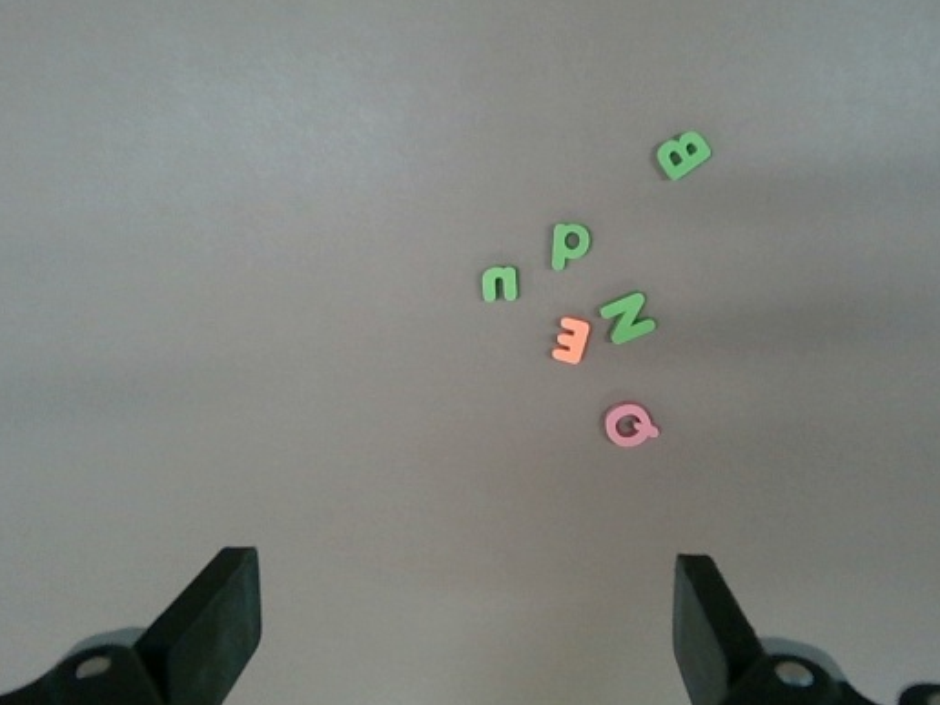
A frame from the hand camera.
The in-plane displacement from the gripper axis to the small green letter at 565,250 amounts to 47 millimeters right and 82 millimeters up.
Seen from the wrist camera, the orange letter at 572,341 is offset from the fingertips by 53 millimeters right.
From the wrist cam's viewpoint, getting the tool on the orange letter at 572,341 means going up.
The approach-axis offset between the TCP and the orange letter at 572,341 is 345 millimeters.
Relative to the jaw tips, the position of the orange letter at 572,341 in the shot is higher.
